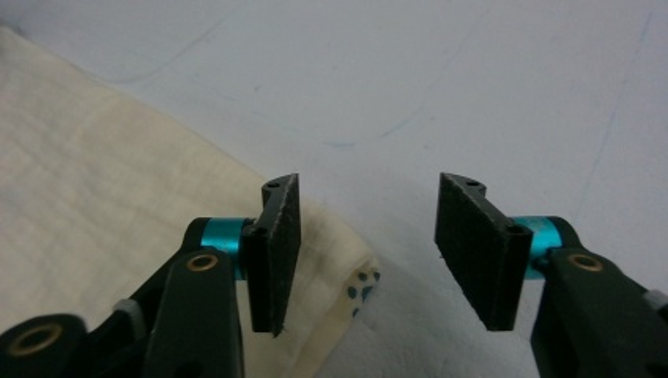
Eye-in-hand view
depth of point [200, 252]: 2.7 inches
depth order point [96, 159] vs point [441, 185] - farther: point [96, 159]
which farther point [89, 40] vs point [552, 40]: point [89, 40]
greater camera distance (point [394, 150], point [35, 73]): point [35, 73]
